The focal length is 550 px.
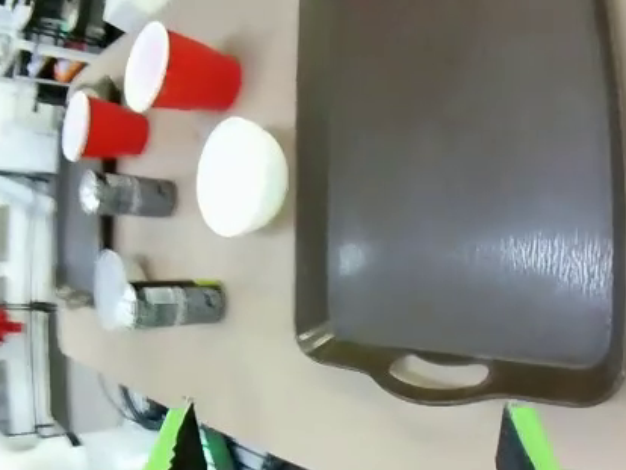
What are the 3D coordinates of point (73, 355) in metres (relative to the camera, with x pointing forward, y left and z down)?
(1.040, 0.496, 0.243)

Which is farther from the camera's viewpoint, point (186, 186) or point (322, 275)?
point (186, 186)

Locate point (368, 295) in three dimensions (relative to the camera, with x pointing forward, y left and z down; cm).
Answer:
(44.9, -4.5, 5.0)

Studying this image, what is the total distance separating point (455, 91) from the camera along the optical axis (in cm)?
39.3

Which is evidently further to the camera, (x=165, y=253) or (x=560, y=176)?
(x=165, y=253)

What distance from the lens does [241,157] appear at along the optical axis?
0.52 meters

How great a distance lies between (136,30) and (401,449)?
78.3 cm

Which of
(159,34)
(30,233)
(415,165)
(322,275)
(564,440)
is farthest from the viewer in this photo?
(30,233)

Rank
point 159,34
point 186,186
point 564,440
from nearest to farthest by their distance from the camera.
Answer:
point 564,440, point 159,34, point 186,186

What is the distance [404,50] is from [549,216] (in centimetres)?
18.7

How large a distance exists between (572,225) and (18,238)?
429.7 centimetres

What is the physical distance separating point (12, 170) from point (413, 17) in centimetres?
414.8

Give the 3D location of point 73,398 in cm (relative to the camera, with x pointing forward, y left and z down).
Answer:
(349.9, 170.0, 112.4)

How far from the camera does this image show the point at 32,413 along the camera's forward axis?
12.688 ft

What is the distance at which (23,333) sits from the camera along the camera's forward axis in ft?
12.55

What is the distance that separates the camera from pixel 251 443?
22.26 inches

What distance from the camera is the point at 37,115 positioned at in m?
3.87

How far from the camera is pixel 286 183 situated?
51.7 centimetres

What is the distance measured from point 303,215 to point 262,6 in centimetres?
26.4

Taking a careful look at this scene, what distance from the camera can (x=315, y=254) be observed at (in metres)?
0.49

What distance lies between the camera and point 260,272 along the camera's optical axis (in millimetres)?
562

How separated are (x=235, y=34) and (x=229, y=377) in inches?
15.72

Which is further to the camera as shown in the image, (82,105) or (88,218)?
(88,218)
